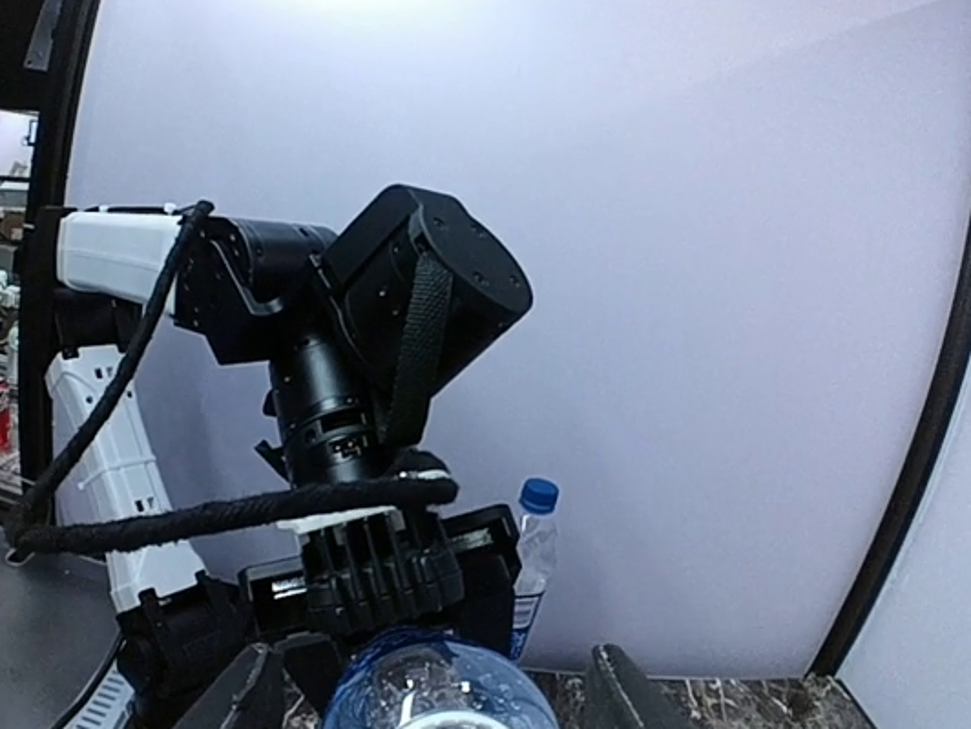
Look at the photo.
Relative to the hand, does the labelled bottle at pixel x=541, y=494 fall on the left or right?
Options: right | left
right

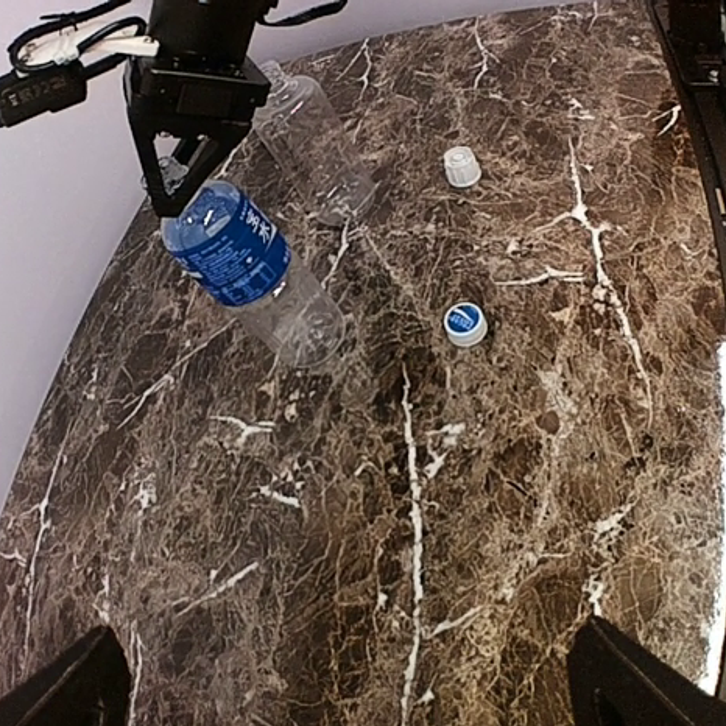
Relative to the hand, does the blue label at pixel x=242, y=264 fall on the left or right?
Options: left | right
left

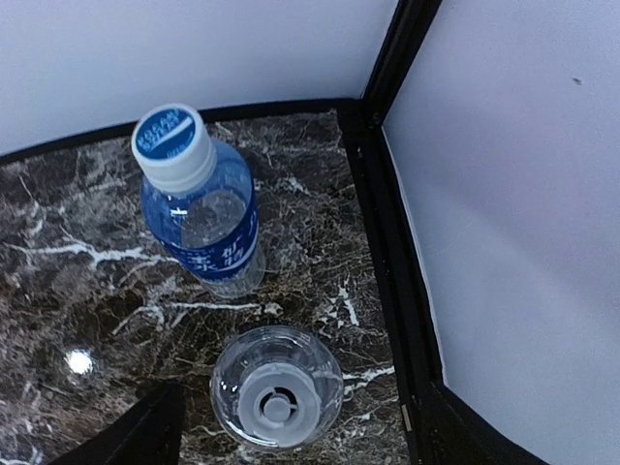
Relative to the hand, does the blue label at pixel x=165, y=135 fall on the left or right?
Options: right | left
left

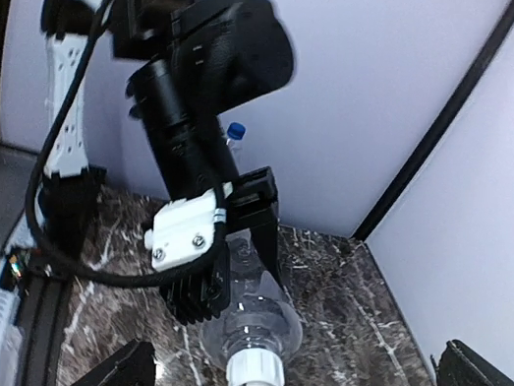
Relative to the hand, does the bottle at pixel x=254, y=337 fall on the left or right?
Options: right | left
left

